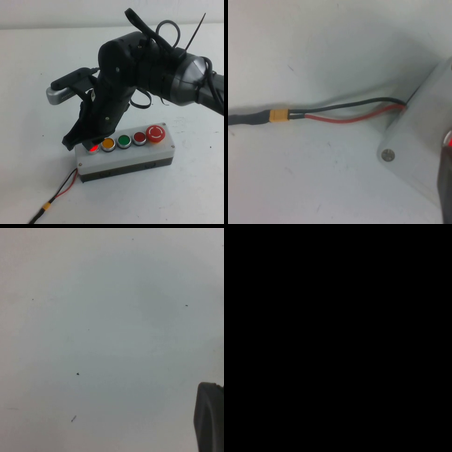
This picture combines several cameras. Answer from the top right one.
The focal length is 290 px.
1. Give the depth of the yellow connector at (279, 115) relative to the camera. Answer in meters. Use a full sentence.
Seen from the camera, the yellow connector at (279, 115) lies at a depth of 0.230m.
